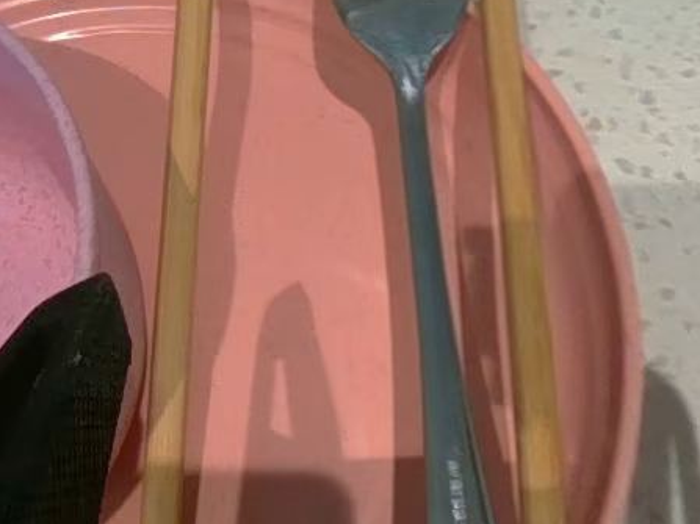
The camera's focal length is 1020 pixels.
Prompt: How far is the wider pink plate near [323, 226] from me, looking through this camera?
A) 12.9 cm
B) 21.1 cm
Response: B)

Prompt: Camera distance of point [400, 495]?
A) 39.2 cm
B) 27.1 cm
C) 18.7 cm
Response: C)

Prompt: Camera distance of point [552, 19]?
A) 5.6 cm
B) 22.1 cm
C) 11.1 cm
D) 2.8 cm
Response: B)

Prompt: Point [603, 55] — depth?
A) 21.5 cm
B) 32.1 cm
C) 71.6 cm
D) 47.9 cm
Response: A)

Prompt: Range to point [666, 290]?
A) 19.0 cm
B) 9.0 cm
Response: A)

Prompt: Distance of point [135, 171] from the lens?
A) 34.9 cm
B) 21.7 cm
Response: B)

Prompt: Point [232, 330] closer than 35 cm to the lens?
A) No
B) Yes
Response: B)

